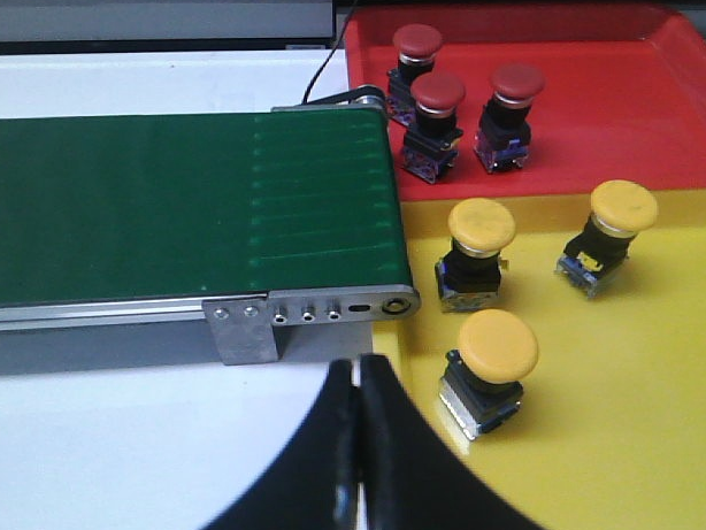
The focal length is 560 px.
1. what depth is pixel [304, 209] at
I need it in cm. Reply in plain English.
33.0 centimeters or so.
2. what depth is pixel [442, 299] at
I need it in cm. Reply in plain English.
35.8 centimeters or so.
3. what depth is pixel [629, 296] at
I need it in cm. Reply in plain English.
37.5 centimeters or so.
4. what depth is pixel [151, 374] at
I need it in cm. Reply in plain English.
34.6 centimeters or so.
